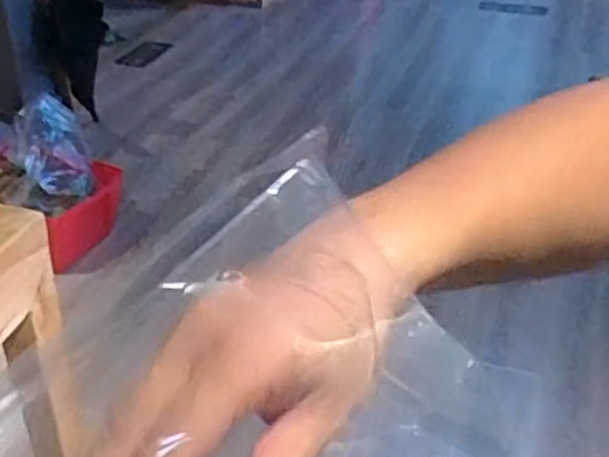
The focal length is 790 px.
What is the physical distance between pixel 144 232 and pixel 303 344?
201.4 centimetres

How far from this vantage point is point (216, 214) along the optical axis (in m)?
2.480

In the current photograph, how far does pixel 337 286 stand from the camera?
1.020 ft

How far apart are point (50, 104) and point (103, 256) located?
0.413 meters

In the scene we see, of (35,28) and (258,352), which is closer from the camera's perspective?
(258,352)

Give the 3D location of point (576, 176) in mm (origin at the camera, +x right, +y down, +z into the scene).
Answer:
(131, -24, 403)

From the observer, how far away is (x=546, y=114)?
0.421 m

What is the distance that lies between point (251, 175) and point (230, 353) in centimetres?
253.5

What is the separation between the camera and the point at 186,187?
8.263 ft

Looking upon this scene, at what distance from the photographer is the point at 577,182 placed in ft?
1.325

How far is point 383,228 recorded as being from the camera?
344mm

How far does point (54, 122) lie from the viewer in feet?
6.437

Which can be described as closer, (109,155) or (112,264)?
(112,264)

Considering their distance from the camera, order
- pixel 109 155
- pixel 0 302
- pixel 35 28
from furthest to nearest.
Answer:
pixel 109 155 → pixel 35 28 → pixel 0 302

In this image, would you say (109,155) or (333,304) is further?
(109,155)

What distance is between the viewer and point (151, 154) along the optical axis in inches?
104.78

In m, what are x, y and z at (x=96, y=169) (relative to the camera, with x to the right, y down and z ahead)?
(-0.557, -0.158, 2.083)

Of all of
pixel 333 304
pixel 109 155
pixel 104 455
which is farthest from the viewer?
pixel 109 155

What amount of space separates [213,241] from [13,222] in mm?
1623

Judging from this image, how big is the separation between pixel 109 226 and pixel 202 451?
1921 millimetres

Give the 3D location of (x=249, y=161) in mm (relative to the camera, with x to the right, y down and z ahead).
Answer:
(-206, -248, 2946)

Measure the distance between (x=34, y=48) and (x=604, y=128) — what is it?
7.078ft

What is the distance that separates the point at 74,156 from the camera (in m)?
1.978
